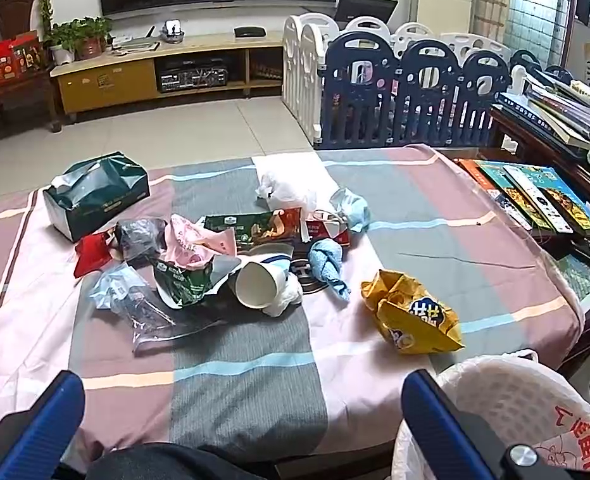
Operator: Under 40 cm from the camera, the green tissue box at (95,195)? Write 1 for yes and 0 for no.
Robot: 0
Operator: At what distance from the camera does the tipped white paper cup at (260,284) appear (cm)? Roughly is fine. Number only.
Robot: 42
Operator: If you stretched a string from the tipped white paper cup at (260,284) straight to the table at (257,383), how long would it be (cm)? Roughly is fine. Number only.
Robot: 11
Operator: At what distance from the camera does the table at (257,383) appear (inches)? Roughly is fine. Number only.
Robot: 14
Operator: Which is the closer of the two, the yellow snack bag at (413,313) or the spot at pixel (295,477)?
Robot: yellow snack bag at (413,313)
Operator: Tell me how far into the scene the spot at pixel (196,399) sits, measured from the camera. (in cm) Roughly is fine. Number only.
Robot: 35
